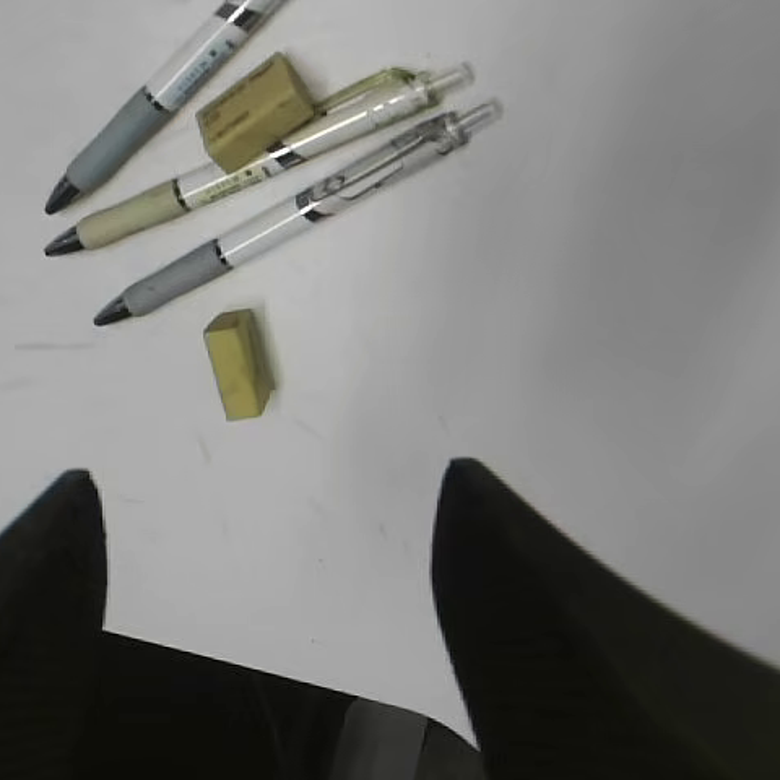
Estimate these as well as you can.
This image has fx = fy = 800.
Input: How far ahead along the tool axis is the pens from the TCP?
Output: 15 centimeters
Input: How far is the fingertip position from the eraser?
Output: 14 centimeters
